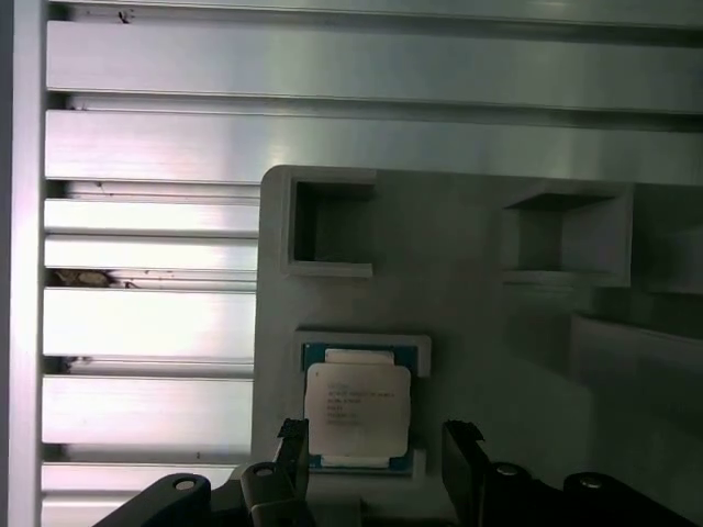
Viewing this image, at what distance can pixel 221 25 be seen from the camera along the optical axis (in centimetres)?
19.4

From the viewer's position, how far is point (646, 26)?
200 millimetres

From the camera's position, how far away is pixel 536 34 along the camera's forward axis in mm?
199

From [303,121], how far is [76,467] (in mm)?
189

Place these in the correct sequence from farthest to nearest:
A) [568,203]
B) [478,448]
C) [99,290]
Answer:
[99,290] > [568,203] > [478,448]

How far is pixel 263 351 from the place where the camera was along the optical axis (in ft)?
0.625

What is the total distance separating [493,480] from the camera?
0.105 metres

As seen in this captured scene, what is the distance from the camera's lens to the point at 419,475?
182 millimetres

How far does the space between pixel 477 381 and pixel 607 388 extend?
51 millimetres

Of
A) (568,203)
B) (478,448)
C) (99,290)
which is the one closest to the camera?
(478,448)

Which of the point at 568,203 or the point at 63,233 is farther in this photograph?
the point at 63,233

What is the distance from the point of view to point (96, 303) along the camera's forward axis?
195 mm

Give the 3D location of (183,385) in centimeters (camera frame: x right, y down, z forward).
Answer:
(-7.6, 5.3, 19.6)

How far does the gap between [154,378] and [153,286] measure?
0.042 m

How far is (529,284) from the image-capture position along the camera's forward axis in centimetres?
19.3

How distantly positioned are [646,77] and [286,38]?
0.168m

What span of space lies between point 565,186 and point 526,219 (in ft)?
0.112

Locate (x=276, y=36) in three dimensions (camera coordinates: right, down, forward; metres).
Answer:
(-0.034, -0.105, 0.195)

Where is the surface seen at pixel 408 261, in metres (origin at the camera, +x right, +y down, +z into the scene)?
(0.025, -0.003, 0.191)

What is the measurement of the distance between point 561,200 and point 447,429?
0.099 metres

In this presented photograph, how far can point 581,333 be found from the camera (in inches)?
7.47
